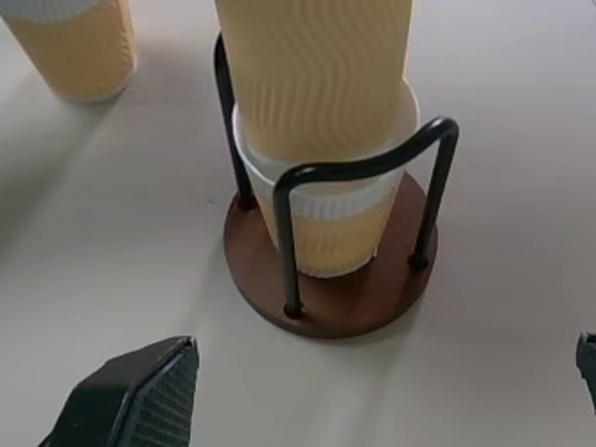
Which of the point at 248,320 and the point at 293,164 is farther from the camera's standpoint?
the point at 248,320

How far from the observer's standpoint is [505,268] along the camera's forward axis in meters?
0.351

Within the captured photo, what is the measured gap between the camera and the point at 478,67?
41.6cm

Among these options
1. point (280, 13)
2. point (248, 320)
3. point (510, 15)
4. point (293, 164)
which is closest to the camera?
point (280, 13)

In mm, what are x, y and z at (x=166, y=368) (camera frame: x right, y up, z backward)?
(-16, -18, -87)

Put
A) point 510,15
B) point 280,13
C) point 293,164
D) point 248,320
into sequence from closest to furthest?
point 280,13, point 293,164, point 248,320, point 510,15

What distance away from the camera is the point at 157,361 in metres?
0.088

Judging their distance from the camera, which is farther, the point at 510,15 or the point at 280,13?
the point at 510,15

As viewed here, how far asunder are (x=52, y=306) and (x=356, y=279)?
0.149 meters

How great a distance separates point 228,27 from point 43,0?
15.2 cm

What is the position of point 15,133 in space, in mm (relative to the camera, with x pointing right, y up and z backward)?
(-155, 49, -397)

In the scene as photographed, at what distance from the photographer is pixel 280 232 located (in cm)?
27.5

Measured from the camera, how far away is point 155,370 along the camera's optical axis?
0.277 feet

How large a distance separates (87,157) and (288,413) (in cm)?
17.8

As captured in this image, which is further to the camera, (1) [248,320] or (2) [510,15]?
(2) [510,15]

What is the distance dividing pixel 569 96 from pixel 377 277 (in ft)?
0.542

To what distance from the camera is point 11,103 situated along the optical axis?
40.7cm

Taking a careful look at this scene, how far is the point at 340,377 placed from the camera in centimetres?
32.6

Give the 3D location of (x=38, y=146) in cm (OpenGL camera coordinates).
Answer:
(-14.1, 4.2, -39.2)

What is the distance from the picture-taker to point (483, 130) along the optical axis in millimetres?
393

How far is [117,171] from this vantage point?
384 mm

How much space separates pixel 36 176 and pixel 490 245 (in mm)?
241

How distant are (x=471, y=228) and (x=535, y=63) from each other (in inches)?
4.76
